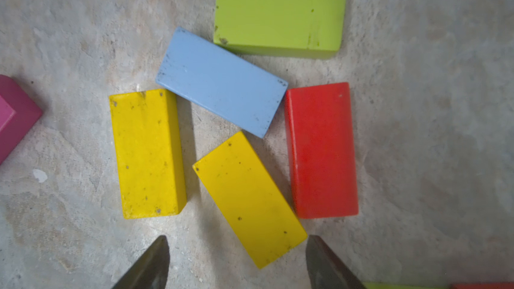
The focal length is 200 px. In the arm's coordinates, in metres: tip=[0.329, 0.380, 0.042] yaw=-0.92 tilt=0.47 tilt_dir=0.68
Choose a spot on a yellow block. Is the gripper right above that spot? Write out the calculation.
Yellow block: pixel (234, 176)
Spot straight below the gripper: (239, 236)
Error right in the picture ≈ -0.002 m
Error up in the picture ≈ 0.028 m
Picture right, in the arm's axes = (cos(yaw), sin(yaw)) = (cos(-0.92), sin(-0.92)) = (0.606, -0.796)
Picture up, in the arm's axes = (-sin(yaw), cos(yaw)) = (0.796, 0.606)
Move = error right × picture right + error up × picture up = -0.002 × (0.606, -0.796) + 0.028 × (0.796, 0.606) = (0.021, 0.019) m
Goal = tip + move = (0.329, 0.380) + (0.021, 0.019) = (0.350, 0.399) m
Distance to move = √(0.021² + 0.019²) = 0.028 m
Lined up (within 0.02 m)? 0.028 ≥ 0.02, so no
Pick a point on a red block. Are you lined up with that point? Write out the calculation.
Red block: pixel (318, 106)
Spot straight below the gripper: (239, 236)
Error right in the picture ≈ 0.037 m
Error up in the picture ≈ 0.061 m
Picture right, in the arm's axes = (cos(yaw), sin(yaw)) = (cos(-0.92), sin(-0.92)) = (0.606, -0.796)
Picture up, in the arm's axes = (-sin(yaw), cos(yaw)) = (0.796, 0.606)
Move = error right × picture right + error up × picture up = 0.037 × (0.606, -0.796) + 0.061 × (0.796, 0.606) = (0.071, 0.008) m
Goal = tip + move = (0.329, 0.380) + (0.071, 0.008) = (0.400, 0.388) m
Distance to move = √(0.071² + 0.008²) = 0.071 m
Lined up (within 0.02 m)? 0.071 ≥ 0.02, so no
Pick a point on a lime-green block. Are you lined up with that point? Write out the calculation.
Lime-green block: pixel (276, 16)
Spot straight below the gripper: (239, 236)
Error right in the picture ≈ 0.016 m
Error up in the picture ≈ 0.101 m
Picture right, in the arm's axes = (cos(yaw), sin(yaw)) = (cos(-0.92), sin(-0.92)) = (0.606, -0.796)
Picture up, in the arm's axes = (-sin(yaw), cos(yaw)) = (0.796, 0.606)
Move = error right × picture right + error up × picture up = 0.016 × (0.606, -0.796) + 0.101 × (0.796, 0.606) = (0.090, 0.048) m
Goal = tip + move = (0.329, 0.380) + (0.090, 0.048) = (0.419, 0.428) m
Distance to move = √(0.090² + 0.048²) = 0.102 m
Lined up (within 0.02 m)? 0.102 ≥ 0.02, so no
